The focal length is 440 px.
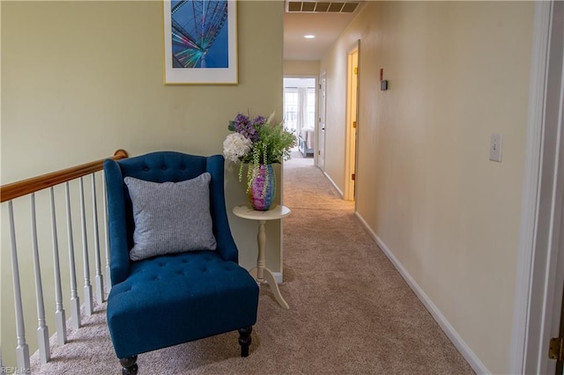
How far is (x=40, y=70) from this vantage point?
9.38ft

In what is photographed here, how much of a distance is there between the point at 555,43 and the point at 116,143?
2.50 metres

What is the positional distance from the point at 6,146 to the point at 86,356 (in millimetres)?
1619

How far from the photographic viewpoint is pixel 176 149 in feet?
9.70

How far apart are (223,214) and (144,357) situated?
2.77 ft

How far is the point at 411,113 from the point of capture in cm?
308

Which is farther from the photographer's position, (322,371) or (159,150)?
(159,150)

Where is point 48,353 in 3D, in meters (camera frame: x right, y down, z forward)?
(-1.11, 0.79, 2.10)

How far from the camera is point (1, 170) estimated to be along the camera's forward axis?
296cm

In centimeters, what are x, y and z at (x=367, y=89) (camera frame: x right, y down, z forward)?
(88, -102, 459)

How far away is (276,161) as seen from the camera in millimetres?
2730

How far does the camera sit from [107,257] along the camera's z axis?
2.85 meters

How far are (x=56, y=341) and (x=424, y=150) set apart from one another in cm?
238

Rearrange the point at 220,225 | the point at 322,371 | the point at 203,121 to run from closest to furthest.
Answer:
the point at 322,371, the point at 220,225, the point at 203,121

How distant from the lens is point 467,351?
217 cm

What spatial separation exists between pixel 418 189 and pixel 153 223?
172 centimetres

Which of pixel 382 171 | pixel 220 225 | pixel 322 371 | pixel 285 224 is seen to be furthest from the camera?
pixel 285 224

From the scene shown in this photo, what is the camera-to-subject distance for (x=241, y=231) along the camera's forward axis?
3084 mm

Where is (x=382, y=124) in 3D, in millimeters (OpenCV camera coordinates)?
(897, -560, 3918)

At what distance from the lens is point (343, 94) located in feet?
20.4

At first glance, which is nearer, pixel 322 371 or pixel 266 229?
pixel 322 371

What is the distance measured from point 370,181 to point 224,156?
202 centimetres

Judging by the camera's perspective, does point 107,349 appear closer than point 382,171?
Yes
